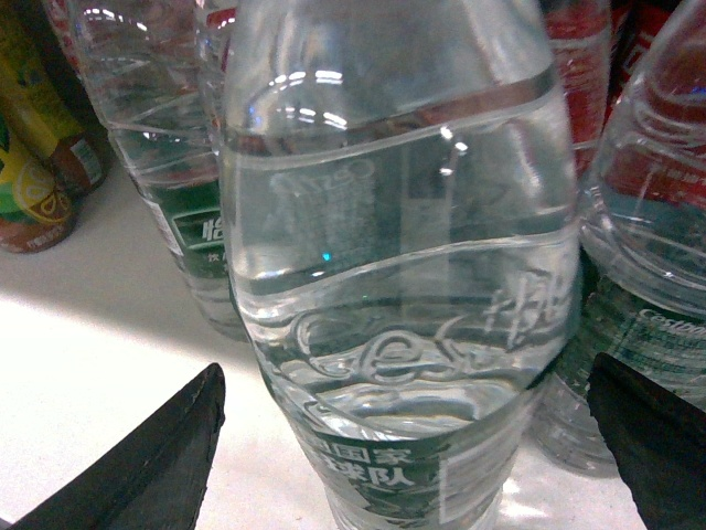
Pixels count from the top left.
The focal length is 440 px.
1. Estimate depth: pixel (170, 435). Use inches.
2.9
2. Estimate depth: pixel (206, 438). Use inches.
3.5
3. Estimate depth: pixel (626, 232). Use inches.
4.7
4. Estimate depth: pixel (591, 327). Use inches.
5.4
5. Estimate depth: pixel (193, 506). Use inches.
3.3
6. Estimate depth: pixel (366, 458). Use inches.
3.1
